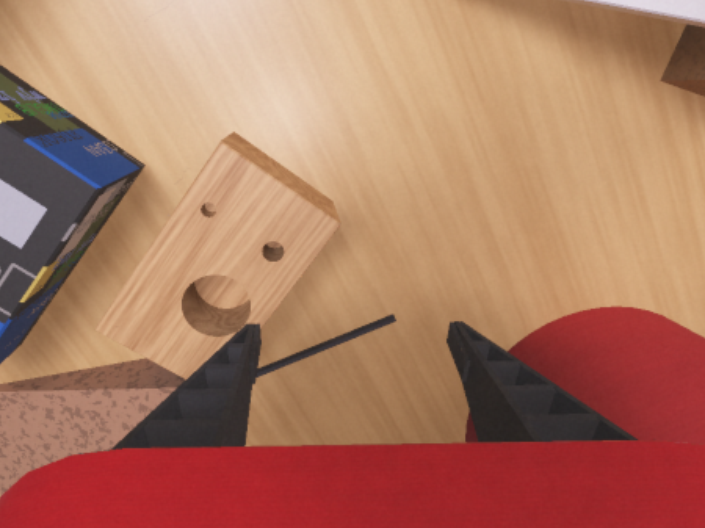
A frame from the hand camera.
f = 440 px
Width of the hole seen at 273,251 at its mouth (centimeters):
0.7
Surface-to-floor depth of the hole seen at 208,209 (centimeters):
0.6
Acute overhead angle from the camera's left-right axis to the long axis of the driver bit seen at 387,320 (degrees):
21
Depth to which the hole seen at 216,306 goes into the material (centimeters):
1.9
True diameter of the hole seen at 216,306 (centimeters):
2.2
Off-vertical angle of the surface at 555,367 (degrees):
3
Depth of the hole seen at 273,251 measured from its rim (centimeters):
1.3
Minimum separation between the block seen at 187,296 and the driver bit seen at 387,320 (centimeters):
1.5
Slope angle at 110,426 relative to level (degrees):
14
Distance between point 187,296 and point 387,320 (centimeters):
7.8
